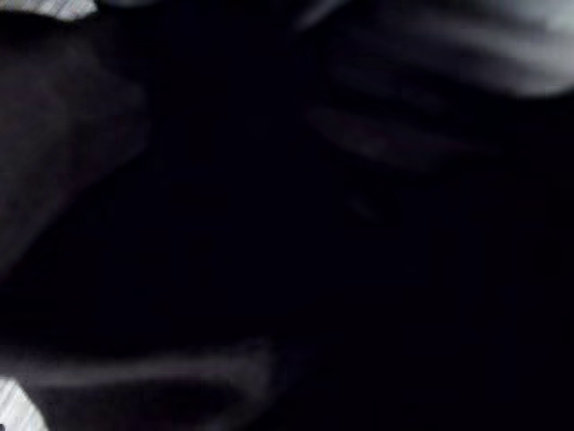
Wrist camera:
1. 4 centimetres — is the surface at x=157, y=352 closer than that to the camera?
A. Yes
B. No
B
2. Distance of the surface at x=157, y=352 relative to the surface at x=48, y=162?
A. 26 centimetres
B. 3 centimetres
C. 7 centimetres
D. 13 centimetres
C
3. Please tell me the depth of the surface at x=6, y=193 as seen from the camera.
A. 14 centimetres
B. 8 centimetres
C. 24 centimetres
B
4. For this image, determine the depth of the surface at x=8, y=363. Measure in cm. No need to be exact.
7 centimetres
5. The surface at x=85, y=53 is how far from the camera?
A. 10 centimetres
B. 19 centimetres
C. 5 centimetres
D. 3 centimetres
A
